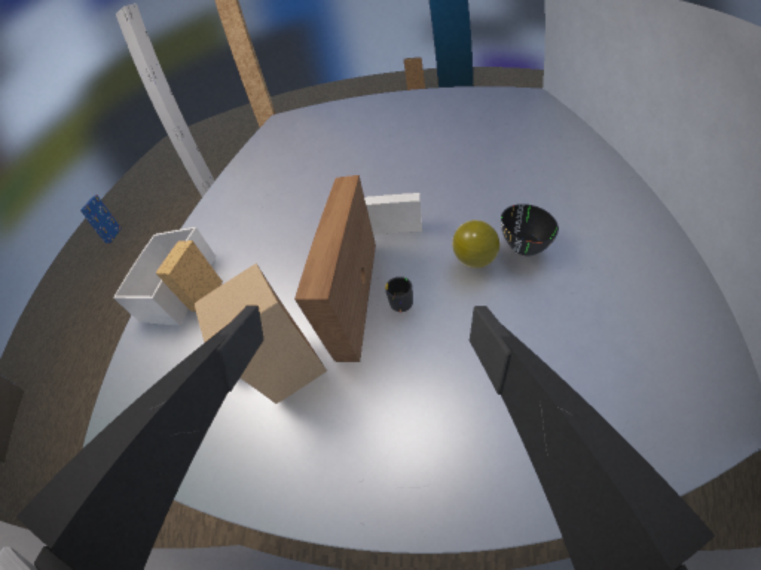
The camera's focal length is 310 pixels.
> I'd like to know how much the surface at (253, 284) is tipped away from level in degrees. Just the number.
0
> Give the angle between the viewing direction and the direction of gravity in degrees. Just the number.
40
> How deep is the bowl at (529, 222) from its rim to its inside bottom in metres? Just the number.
0.043
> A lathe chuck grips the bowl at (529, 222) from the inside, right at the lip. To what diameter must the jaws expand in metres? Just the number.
0.083
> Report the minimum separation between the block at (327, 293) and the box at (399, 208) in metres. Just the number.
0.025
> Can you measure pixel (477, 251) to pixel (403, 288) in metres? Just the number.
0.109
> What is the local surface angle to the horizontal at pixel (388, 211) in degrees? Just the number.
90
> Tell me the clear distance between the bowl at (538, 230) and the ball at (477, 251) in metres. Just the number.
0.013
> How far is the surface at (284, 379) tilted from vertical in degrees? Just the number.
0
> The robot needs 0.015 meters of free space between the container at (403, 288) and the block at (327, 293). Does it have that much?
Yes.
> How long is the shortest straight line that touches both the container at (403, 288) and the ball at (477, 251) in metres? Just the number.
0.076
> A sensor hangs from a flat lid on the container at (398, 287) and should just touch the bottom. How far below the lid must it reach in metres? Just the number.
0.028
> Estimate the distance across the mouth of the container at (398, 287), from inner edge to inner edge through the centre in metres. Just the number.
0.029
